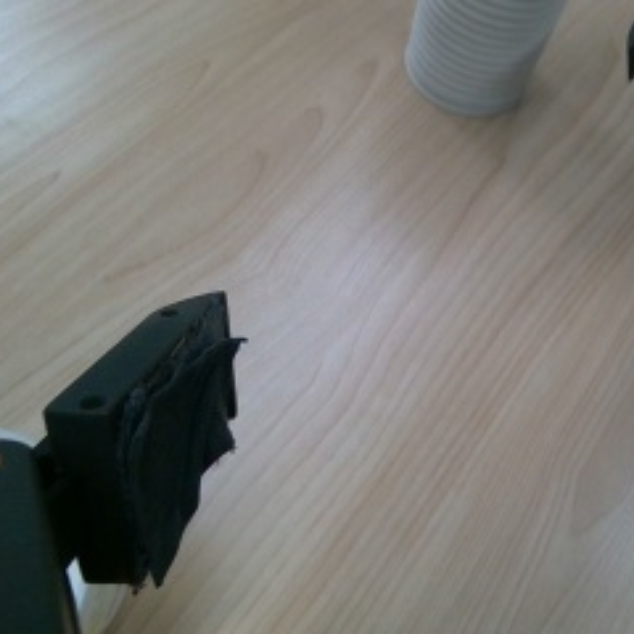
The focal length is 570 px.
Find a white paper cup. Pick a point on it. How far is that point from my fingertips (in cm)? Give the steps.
Where the fingertips would meet: at (451, 349), depth ≈ 11.2 cm
White paper cup: at (479, 38), depth ≈ 28.1 cm
Forward = object depth − fingertip depth = 28.1 − 11.2 = 16.9 cm
Right of the fingertips ≈ 3.0 cm
Down from the fingertips ≈ -14.4 cm
Distance = √(forward² + right² + down²) = √(16.9² + 3.0² + (-14.4)²) = 22.4 cm
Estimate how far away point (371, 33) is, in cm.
33.8
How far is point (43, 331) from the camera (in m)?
0.236
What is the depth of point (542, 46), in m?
0.299
